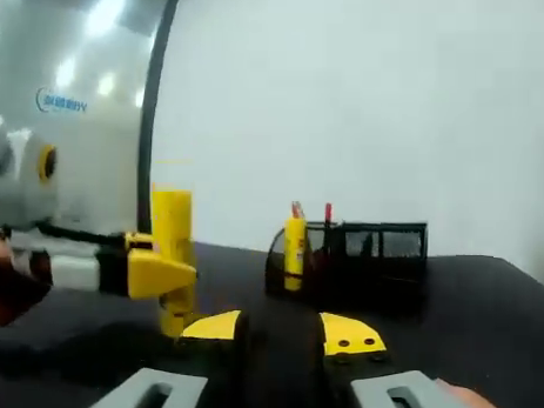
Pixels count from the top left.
The camera's distance to point <301, 195> comes out to sixty-six centimetres.
From the lens, point <255, 261> is about fifty-seven centimetres away.
The distance separating point <301, 195> and point <125, 168> is roughly seventy-seven centimetres.
The estimated distance from point <275, 39> to point <255, 261> is sixty-eight centimetres.
In this photo, of point <477, 309> and point <125, 168>, the more distant one is point <125, 168>.
The segment joining point <122, 305> and point <477, 309> has a length of forty-six centimetres.
